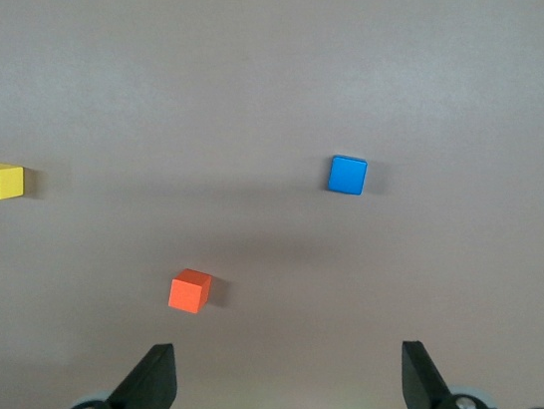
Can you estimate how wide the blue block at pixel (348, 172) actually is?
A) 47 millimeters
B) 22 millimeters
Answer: A)
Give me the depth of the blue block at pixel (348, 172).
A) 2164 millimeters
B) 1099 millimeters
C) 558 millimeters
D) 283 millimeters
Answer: C)
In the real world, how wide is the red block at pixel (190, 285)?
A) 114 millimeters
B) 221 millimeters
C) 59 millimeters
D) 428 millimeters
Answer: C)
